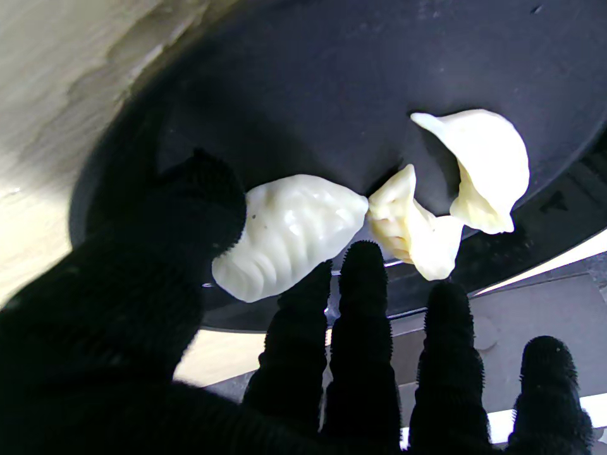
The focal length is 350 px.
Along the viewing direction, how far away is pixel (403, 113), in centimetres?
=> It's 11.5cm away.
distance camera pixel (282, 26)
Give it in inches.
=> Approximately 3.3in.
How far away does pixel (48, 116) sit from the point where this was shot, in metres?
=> 0.100m or so.
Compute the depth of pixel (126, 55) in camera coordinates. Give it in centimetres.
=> 8.6cm or so.
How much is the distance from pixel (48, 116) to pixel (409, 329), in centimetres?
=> Around 39.9cm, point to point.
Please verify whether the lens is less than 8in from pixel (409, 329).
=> no
